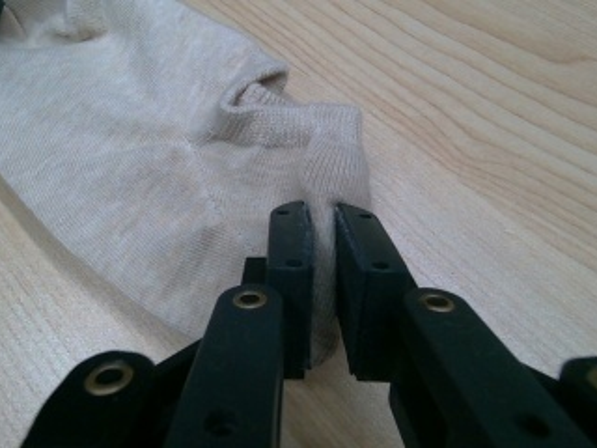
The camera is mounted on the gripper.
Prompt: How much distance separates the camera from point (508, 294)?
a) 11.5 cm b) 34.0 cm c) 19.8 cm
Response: a

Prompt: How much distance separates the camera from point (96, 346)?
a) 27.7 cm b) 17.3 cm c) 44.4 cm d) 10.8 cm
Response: d

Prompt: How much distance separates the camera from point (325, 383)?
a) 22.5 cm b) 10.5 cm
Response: b

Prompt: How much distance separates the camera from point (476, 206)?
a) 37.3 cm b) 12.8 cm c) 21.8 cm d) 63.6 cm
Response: b

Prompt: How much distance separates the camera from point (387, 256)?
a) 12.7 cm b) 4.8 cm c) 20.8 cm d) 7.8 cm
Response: d

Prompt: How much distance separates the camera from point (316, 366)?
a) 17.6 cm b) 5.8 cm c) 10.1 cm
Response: c

